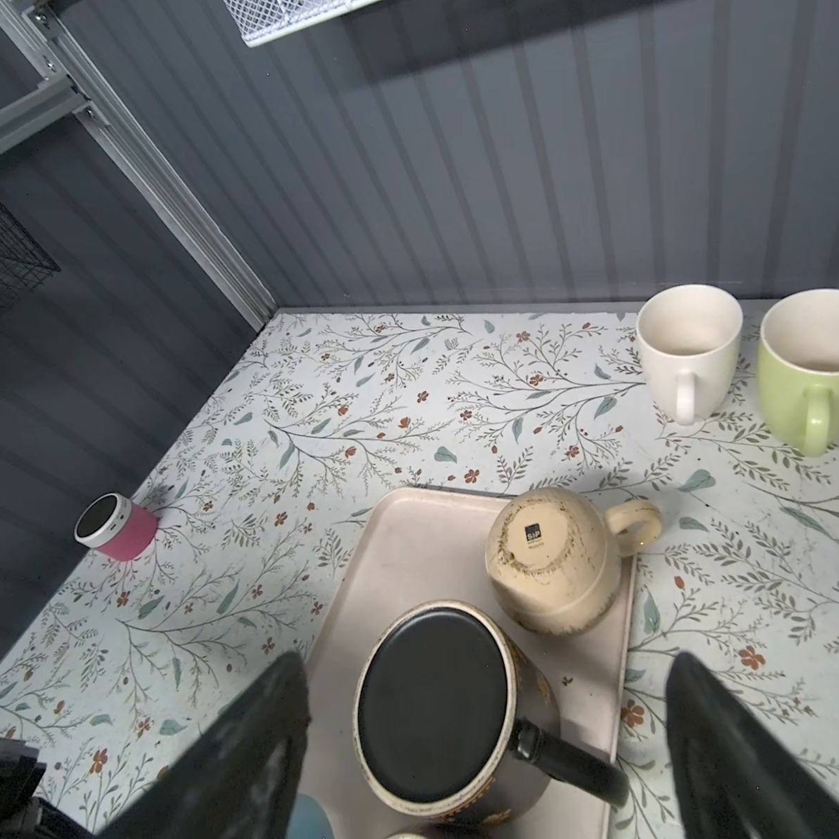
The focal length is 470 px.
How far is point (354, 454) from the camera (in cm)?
56.8
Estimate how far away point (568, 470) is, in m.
0.46
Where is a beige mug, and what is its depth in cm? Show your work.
Position in the image: (556, 561)
Endpoints: (501, 511), (619, 586)
Span in the image = sqrt((619 - 501)**2 + (586 - 511)**2) = 140 px
Actual span ~ 9.5 cm
Distance = focal length * actual span / span in the image = 470 * 9.5 / 140 = 31.9 cm
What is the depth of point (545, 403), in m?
0.52
